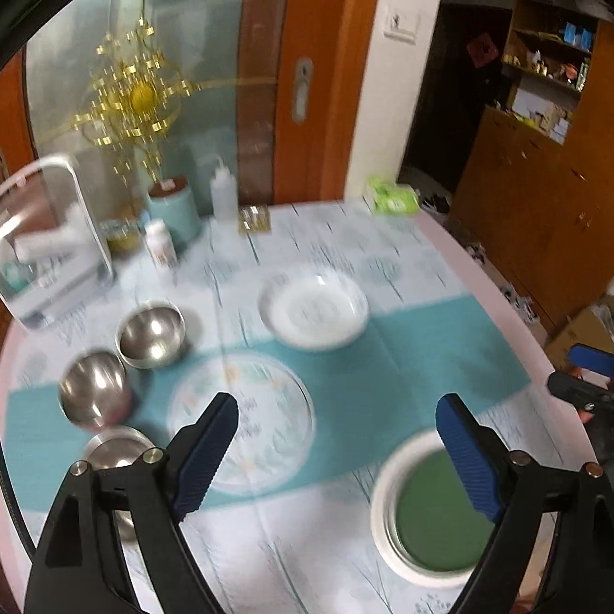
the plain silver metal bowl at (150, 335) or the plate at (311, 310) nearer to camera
The plain silver metal bowl is closest.
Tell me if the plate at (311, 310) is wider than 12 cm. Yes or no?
Yes
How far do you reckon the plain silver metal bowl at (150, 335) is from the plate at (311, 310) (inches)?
My estimate is 10.5 in.
